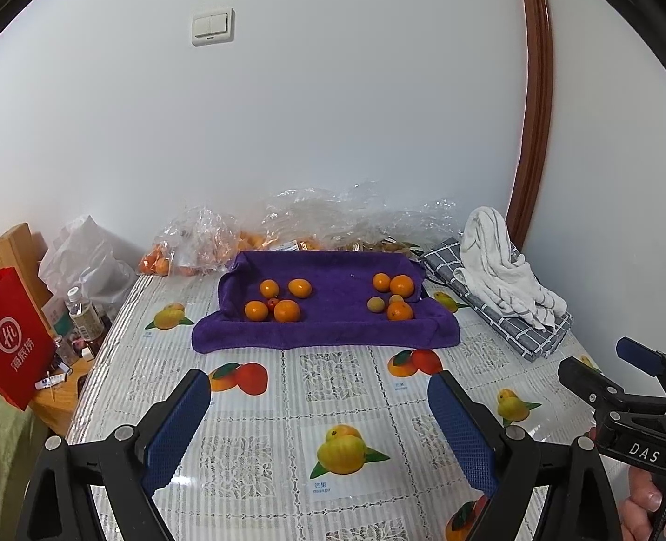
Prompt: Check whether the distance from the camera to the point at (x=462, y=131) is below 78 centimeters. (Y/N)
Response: Y

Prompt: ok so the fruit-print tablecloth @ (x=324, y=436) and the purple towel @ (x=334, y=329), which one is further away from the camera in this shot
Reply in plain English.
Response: Farther: the purple towel

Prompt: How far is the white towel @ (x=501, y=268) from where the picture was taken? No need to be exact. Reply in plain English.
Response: I'd estimate 46 centimeters.

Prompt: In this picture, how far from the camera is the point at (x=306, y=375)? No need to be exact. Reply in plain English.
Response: Approximately 35 centimeters.

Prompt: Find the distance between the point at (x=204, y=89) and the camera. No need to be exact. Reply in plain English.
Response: Approximately 47 centimeters.

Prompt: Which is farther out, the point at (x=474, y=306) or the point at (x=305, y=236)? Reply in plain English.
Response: Farther: the point at (x=305, y=236)

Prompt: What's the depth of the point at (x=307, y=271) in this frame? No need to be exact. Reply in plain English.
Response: Roughly 55 centimeters.

